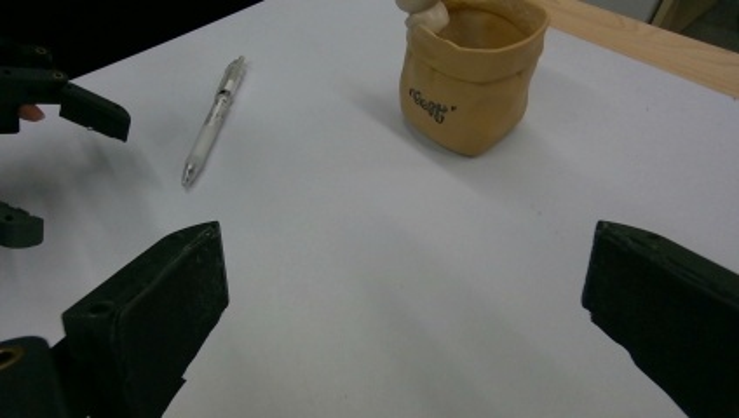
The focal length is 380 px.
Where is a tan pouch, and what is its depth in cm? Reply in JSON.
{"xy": [471, 74], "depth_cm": 20.2}
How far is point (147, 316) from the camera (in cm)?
6.4
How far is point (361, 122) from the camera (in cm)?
28.2
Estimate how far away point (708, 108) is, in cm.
25.6
